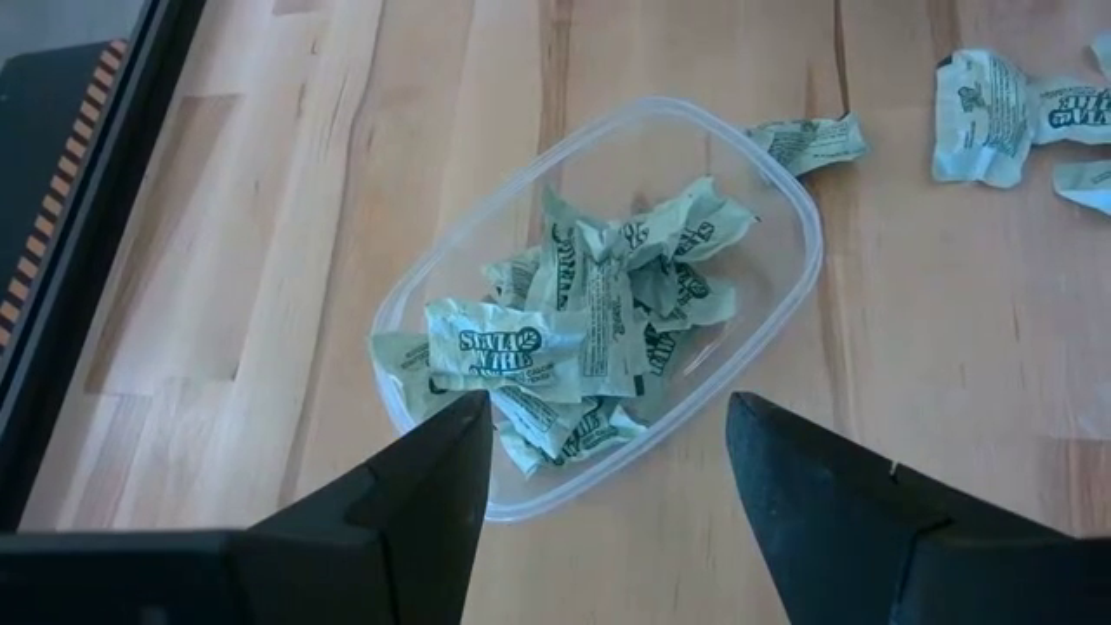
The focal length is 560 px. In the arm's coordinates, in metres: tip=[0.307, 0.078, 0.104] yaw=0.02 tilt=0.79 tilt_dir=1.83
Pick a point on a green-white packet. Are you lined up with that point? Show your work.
Green-white packet: pixel (499, 346)
Spot straight below the gripper: (657, 483)
Error right in the picture: about -0.042 m
Error up in the picture: about 0.036 m
Picture right, in the arm's axes = (cos(yaw), sin(yaw)) = (cos(0.02), sin(0.02)) = (1.000, 0.020)
Picture up, in the arm's axes = (-sin(yaw), cos(yaw)) = (-0.020, 1.000)
Move = error right * picture right + error up * picture up = -0.042 * (1.000, 0.020) + 0.036 * (-0.020, 1.000) = (-0.043, 0.035) m
Target = tip + move = (0.307, 0.078) + (-0.043, 0.035) = (0.264, 0.113) m
Length of the move = sqrt((-0.043)^2 + 0.035^2) = 0.055 m
Lined up (within 0.02 m)? 0.055 >= 0.02, so no
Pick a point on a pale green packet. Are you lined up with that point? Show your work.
Pale green packet: pixel (808, 144)
Spot straight below the gripper: (657, 483)
Error right in the picture: about 0.067 m
Error up in the picture: about 0.122 m
Picture right, in the arm's axes = (cos(yaw), sin(yaw)) = (cos(0.02), sin(0.02)) = (1.000, 0.020)
Picture up, in the arm's axes = (-sin(yaw), cos(yaw)) = (-0.020, 1.000)
Move = error right * picture right + error up * picture up = 0.067 * (1.000, 0.020) + 0.122 * (-0.020, 1.000) = (0.065, 0.123) m
Target = tip + move = (0.307, 0.078) + (0.065, 0.123) = (0.372, 0.201) m
Length of the move = sqrt(0.065^2 + 0.123^2) = 0.139 m
Lined up (within 0.02 m)? 0.139 >= 0.02, so no
